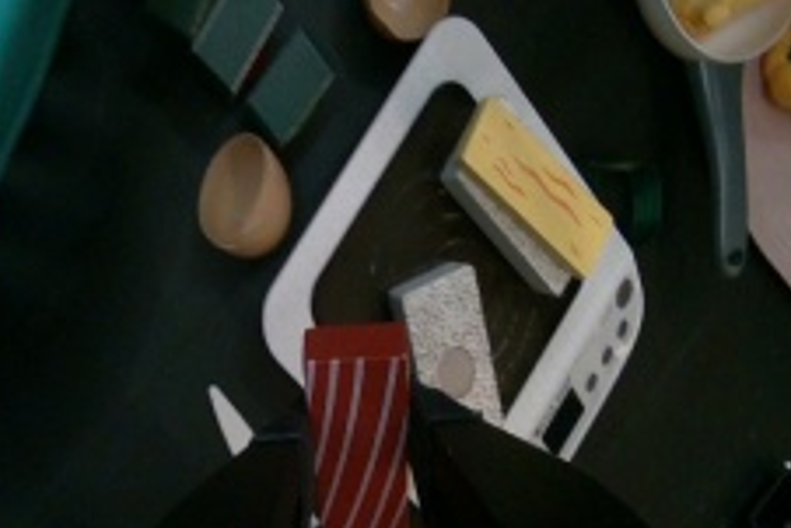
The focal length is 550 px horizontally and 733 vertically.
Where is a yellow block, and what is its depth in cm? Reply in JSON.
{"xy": [502, 152], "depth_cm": 24.0}
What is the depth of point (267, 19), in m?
0.227
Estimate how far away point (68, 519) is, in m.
0.270
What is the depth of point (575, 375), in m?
0.301
